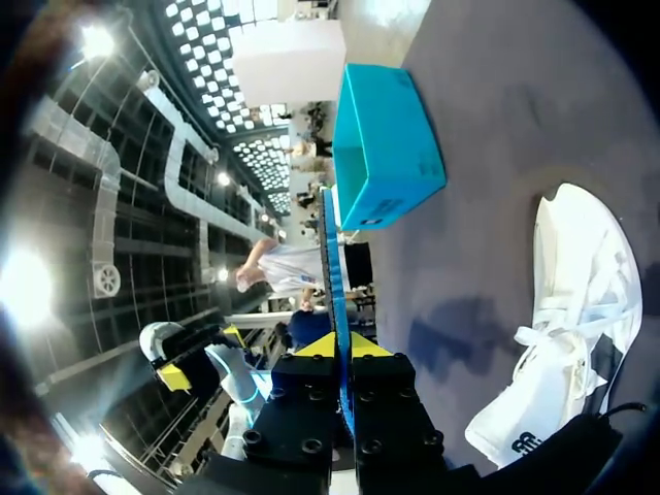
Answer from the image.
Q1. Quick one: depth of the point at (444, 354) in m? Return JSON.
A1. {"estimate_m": 0.36}

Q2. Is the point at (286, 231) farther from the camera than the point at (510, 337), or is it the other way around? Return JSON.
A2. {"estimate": "point at (286, 231)"}

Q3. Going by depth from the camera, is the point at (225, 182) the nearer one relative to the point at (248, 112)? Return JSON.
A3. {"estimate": false}

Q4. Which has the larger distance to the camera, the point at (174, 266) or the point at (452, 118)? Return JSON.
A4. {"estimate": "point at (174, 266)"}

